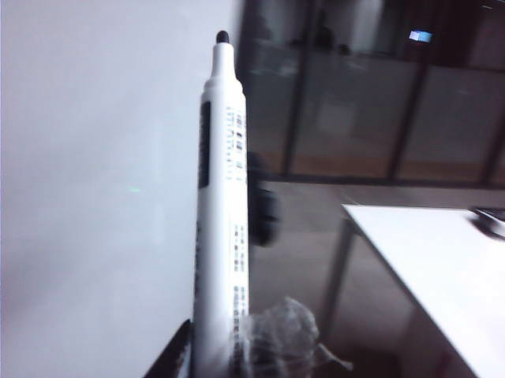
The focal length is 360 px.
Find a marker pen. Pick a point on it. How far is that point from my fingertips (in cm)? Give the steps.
Where the fingertips would meet: at (223, 327), depth ≈ 9.6 cm
Marker pen: at (222, 279), depth ≈ 9.2 cm
Ahead = object depth - fingertip depth = 9.2 - 9.6 = -0.4 cm
Right of the fingertips ≈ 0.0 cm
Down from the fingertips ≈ -1.3 cm
Total distance = √(ahead² + right² + down²) = √((-0.4)² + 0.0² + (-1.3)²) = 1.4 cm
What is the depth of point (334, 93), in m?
3.103
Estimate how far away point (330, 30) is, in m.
2.889
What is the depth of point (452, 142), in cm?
344.8
